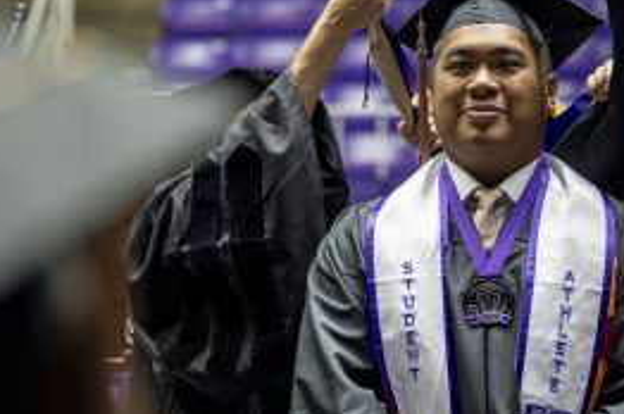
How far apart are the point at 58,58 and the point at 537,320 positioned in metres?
2.28

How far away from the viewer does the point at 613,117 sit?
143 inches

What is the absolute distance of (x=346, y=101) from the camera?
28.5ft

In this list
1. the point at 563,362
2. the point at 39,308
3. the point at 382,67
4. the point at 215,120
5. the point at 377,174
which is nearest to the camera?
the point at 39,308

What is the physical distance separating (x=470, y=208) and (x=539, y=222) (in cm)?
18

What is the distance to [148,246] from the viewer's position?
12.7 feet

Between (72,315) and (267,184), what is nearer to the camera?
(72,315)

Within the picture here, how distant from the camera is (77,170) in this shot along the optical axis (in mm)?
907

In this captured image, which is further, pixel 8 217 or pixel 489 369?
pixel 489 369

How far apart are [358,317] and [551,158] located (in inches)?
24.2

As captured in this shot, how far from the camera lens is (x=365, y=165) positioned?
24.7 ft

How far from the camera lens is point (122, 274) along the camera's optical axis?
396 centimetres

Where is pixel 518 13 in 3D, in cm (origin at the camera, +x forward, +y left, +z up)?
(364, -49, 46)

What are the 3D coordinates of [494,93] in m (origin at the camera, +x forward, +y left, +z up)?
(3.50, -0.41, 0.26)

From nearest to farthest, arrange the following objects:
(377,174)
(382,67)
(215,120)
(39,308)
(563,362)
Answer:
1. (39,308)
2. (215,120)
3. (563,362)
4. (382,67)
5. (377,174)

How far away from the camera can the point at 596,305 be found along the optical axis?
3.26 m

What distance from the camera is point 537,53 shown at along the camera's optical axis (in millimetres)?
3603

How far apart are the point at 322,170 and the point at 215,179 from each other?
13.0 inches

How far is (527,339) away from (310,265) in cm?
60

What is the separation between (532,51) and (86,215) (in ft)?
9.20

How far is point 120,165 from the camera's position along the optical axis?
0.92 m

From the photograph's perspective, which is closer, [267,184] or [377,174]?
[267,184]

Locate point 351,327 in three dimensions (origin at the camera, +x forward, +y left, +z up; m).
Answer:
(3.31, -0.08, -0.26)
